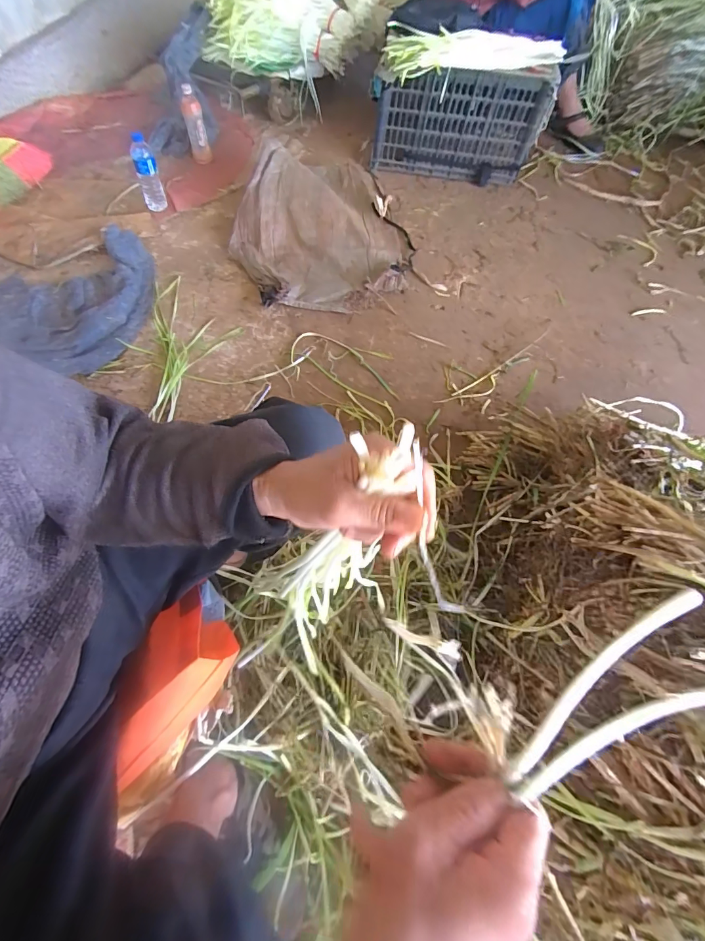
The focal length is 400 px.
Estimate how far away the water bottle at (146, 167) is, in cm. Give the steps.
Edges: (135, 132), (159, 212)
Actual size ≈ 25.1 cm
Size in the image = sqrt((159 - 135)^2 + (212 - 132)^2) = 84 px
Depth = focal length * actual size / size in the image = 400 * 25.1 / 84 = 119.5 cm
